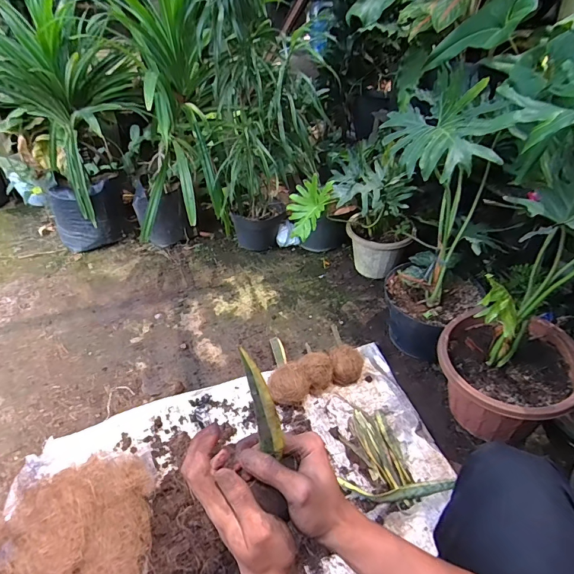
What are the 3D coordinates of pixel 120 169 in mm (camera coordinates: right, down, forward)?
(-719, -506, 1632)

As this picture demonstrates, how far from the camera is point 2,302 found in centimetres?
127.6

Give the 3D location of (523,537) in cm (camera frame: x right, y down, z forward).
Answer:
(24.8, 26.3, 39.6)

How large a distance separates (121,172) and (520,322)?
1606 millimetres

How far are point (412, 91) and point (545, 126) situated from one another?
547 millimetres

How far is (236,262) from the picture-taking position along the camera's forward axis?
58.50 inches

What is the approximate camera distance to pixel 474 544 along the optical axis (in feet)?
1.35

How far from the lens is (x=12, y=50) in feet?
3.75

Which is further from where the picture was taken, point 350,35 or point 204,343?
point 350,35

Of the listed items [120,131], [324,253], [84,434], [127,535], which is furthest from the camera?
[120,131]

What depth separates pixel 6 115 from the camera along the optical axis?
1596mm

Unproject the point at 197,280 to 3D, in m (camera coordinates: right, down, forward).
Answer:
(-0.330, -0.023, 1.386)

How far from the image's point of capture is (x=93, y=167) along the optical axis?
158.0 cm

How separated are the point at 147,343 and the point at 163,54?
0.92 metres

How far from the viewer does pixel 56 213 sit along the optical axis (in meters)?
1.42

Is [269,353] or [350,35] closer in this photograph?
[269,353]

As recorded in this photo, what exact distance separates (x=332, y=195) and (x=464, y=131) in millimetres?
398

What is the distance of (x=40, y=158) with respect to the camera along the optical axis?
165.1 centimetres

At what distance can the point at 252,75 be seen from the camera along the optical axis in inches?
43.16

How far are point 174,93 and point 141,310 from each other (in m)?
0.74

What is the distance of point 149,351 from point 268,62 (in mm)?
921

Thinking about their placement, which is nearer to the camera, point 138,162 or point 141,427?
point 141,427

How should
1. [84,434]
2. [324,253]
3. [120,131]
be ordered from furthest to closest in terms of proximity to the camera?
[120,131]
[324,253]
[84,434]
